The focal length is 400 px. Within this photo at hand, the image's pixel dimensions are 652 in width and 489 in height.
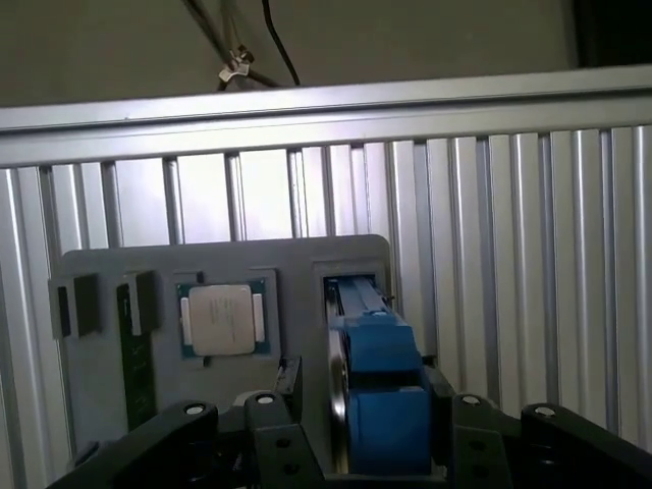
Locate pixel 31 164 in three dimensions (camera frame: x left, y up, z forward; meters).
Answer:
(0.189, 0.052, 0.251)

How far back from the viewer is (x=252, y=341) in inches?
9.34

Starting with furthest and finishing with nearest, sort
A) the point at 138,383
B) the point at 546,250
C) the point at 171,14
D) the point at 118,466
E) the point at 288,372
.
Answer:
the point at 171,14 → the point at 546,250 → the point at 138,383 → the point at 288,372 → the point at 118,466

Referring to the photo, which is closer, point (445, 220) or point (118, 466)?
point (118, 466)

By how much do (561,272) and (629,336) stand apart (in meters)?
0.063

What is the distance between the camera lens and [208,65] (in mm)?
1008

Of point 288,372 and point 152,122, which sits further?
point 152,122

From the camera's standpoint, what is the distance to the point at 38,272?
254 millimetres

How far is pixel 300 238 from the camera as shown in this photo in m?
0.249

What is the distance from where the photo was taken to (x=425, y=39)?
1009mm

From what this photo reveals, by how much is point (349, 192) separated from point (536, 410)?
0.590ft

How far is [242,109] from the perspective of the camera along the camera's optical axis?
250 millimetres

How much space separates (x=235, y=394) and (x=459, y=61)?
1.026m

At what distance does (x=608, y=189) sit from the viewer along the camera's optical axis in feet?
0.845

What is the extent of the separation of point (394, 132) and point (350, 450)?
0.202 meters

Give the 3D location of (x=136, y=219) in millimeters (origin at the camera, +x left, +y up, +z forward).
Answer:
(122, 17, 253)

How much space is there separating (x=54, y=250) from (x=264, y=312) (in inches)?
5.71

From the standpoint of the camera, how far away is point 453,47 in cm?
101.1

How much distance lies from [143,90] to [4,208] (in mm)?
886

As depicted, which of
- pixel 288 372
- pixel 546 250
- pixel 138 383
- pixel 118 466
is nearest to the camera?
pixel 118 466

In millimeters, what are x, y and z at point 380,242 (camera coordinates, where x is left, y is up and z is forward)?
(-33, 2, 250)

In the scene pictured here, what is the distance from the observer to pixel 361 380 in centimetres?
9.8

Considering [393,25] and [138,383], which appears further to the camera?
[393,25]
